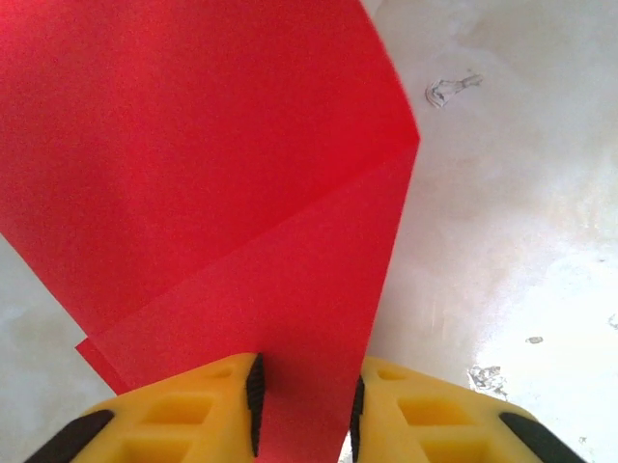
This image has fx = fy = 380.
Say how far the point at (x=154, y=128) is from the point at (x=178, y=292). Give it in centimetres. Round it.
Close to 5 centimetres.
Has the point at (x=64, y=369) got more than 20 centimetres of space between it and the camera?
No.
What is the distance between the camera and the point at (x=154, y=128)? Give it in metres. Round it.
Roughly 0.11 metres from the viewpoint.
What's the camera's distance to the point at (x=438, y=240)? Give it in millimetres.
Close to 103 millimetres.
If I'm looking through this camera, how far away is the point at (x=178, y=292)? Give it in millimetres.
113 millimetres from the camera.
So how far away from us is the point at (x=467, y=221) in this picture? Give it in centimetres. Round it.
Approximately 10 centimetres.
